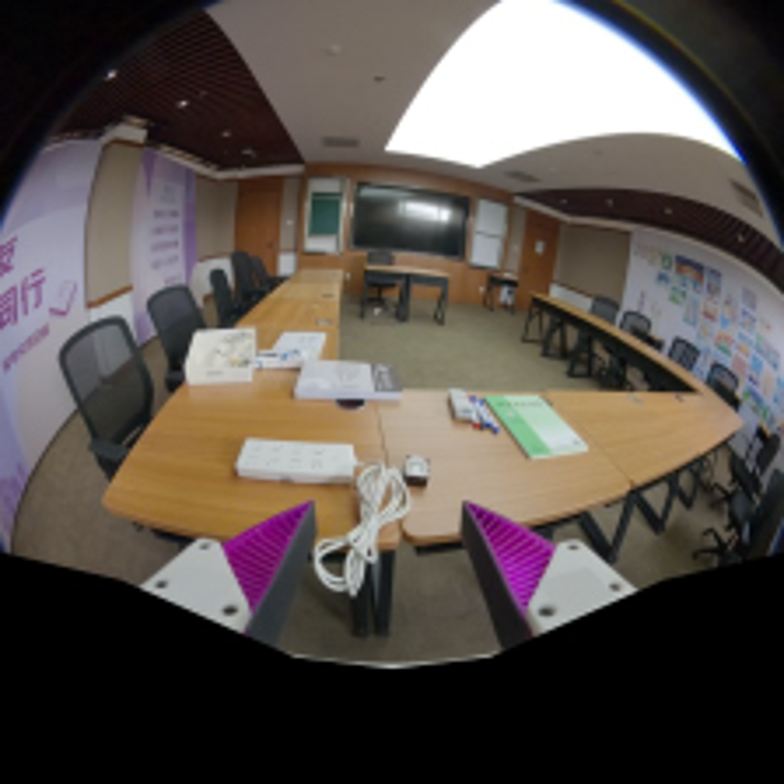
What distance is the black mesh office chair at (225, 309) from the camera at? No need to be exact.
The depth is 201 centimetres.
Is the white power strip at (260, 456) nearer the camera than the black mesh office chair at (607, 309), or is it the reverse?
The white power strip sits closer.
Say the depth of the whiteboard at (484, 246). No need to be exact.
584 centimetres.
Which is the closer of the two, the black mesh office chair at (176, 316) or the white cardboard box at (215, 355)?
The white cardboard box is in front.
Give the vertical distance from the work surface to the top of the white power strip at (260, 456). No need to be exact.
Its top is 3 centimetres up.
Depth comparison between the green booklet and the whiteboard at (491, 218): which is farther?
The whiteboard, it's more distant.
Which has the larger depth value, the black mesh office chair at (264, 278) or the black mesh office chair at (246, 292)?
The black mesh office chair at (264, 278) is further.
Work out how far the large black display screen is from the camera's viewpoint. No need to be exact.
529 centimetres from the camera.
